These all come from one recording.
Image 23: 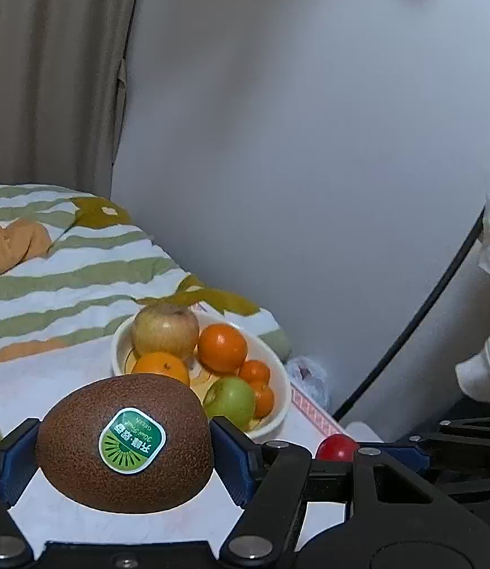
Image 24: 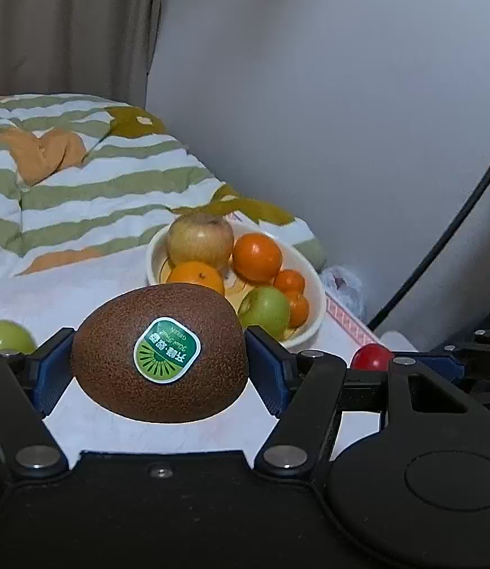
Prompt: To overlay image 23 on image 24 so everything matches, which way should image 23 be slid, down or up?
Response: up

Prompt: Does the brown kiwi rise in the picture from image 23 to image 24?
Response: yes

